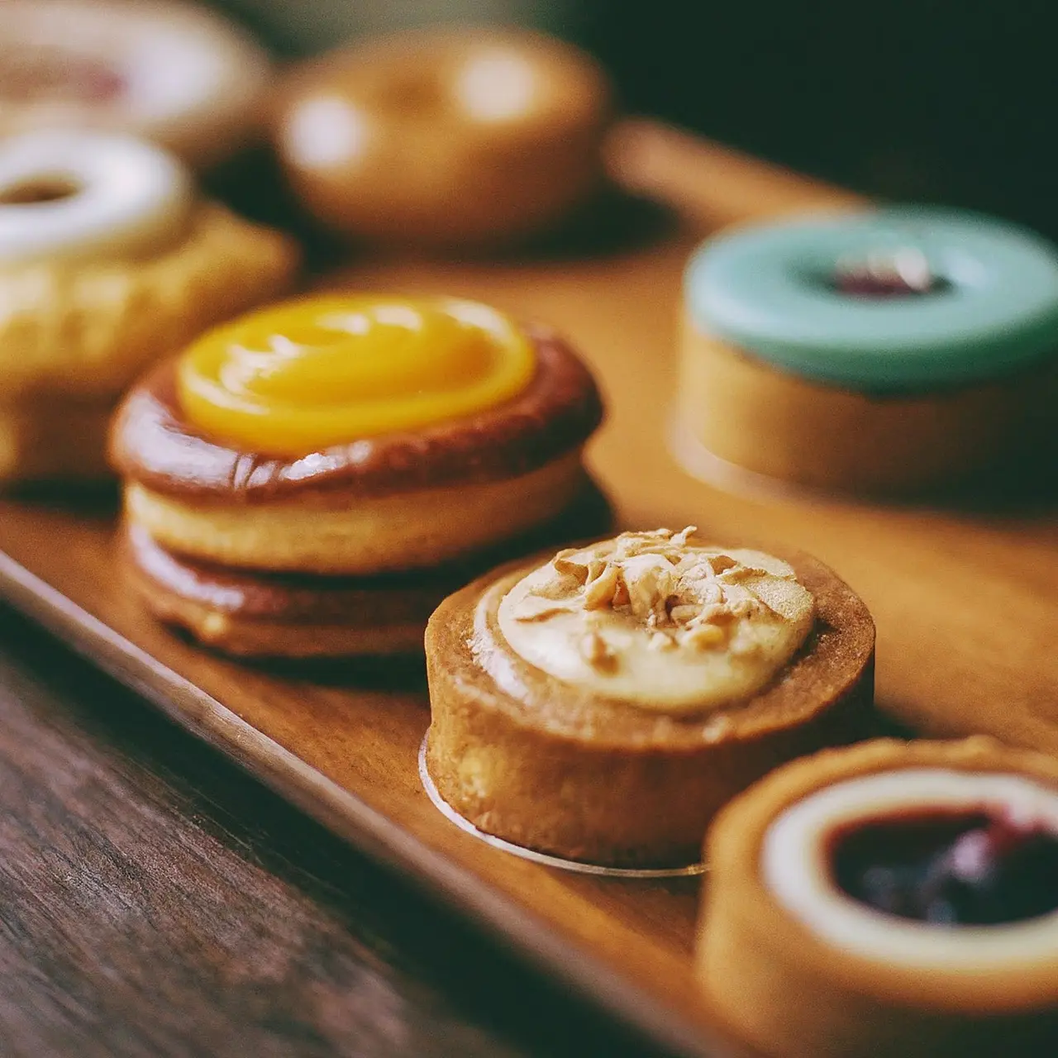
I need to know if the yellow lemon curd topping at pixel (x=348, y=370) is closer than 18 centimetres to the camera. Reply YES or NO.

NO.

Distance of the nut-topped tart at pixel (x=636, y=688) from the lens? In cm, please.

30.8 centimetres.

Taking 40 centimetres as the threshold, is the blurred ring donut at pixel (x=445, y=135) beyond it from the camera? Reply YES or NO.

YES.

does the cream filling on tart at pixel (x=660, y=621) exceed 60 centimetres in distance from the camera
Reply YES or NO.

NO.

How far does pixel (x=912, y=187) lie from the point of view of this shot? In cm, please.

60.3 centimetres.

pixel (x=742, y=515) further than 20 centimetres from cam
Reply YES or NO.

YES.

